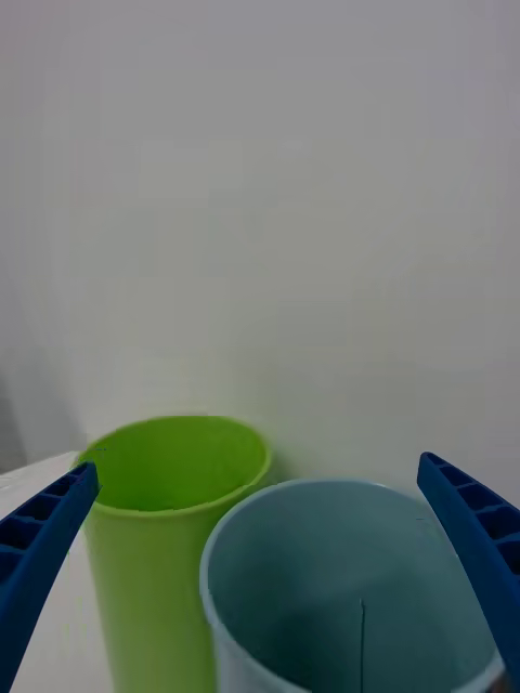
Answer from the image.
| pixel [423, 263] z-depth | 27.1 centimetres |
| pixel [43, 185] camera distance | 70.8 centimetres |
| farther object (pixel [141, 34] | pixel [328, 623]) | pixel [141, 34] |
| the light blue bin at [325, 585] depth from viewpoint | 32.6 centimetres |
